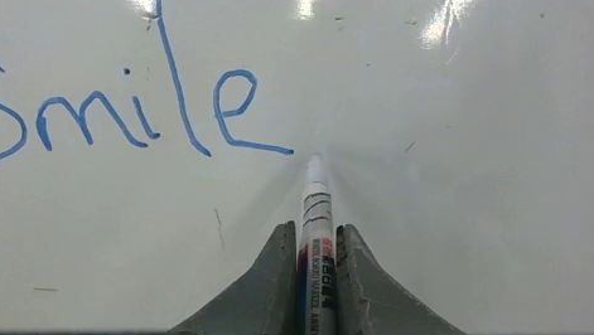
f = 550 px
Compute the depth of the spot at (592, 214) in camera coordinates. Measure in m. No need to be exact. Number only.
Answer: 0.22
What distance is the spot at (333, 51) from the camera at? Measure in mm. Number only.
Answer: 206
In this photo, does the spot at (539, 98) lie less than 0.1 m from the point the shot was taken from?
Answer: No.
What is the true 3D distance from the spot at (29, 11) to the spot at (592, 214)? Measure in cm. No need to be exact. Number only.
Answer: 24
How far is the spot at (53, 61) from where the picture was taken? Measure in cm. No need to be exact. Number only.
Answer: 22
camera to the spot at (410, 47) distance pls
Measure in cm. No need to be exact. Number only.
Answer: 20
